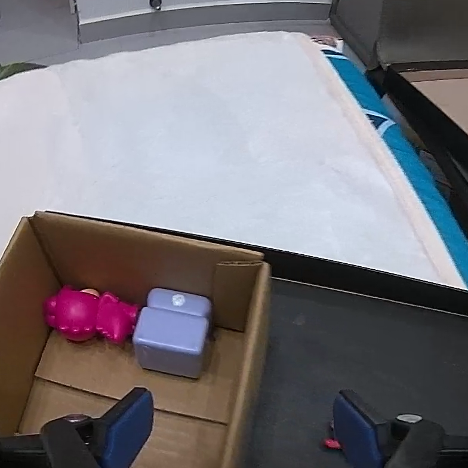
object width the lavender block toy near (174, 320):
42 millimeters
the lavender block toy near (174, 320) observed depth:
264 millimeters
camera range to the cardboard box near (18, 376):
254 millimeters
